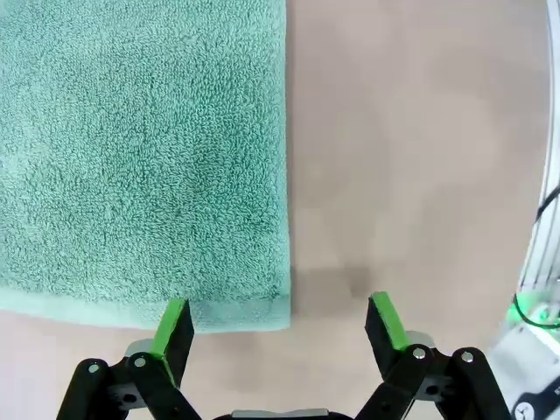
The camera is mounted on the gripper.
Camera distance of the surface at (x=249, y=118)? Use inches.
4.9 inches

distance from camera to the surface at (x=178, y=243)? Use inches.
5.5 inches

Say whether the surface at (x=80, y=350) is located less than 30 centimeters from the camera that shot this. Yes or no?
Yes

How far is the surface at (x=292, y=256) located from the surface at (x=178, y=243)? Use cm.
5.3 centimeters

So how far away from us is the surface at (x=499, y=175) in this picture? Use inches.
5.2 inches

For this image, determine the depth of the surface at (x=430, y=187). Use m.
0.135 meters

